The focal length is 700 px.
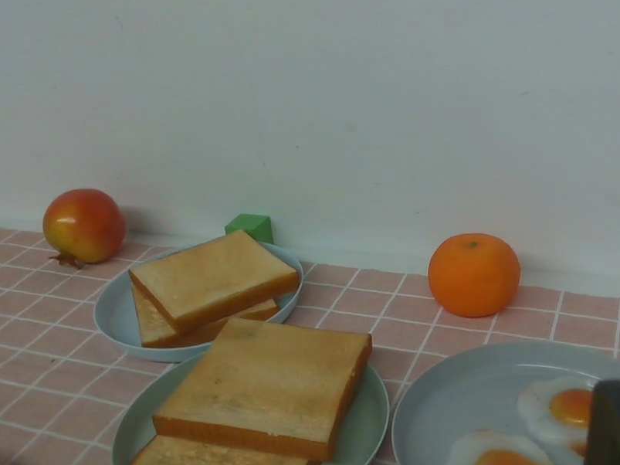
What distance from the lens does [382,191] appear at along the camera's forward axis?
66.5 cm

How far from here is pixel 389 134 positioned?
2.074 feet

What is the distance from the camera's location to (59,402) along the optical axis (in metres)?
0.554

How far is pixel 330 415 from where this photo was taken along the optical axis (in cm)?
43.7

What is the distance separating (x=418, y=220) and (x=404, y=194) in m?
0.030

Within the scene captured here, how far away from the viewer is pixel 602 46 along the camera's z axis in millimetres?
523

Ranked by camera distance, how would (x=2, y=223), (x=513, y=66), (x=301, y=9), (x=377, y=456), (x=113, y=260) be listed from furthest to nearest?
(x=2, y=223)
(x=113, y=260)
(x=301, y=9)
(x=513, y=66)
(x=377, y=456)

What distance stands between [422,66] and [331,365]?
0.879ft

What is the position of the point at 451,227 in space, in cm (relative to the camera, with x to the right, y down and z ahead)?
(13.3, -0.5, 65.1)

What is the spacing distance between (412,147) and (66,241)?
1.189 feet

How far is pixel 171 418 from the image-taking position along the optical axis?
44.8cm

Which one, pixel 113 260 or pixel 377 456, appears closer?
pixel 377 456

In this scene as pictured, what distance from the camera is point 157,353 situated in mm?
573

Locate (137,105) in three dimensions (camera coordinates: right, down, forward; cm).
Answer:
(-17.4, -12.9, 73.6)

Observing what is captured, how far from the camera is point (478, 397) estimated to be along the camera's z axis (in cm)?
48.9

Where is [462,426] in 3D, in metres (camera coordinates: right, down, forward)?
(0.103, 0.132, 0.465)

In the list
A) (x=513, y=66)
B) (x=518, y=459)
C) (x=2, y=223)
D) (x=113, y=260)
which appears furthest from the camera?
(x=2, y=223)

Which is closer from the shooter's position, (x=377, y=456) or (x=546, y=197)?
(x=377, y=456)

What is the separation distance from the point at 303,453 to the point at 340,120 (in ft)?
1.067

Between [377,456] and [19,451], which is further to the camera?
[19,451]

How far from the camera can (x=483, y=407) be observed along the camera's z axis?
1.569 feet

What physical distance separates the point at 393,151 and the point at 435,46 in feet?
0.342

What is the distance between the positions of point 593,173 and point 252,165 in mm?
326
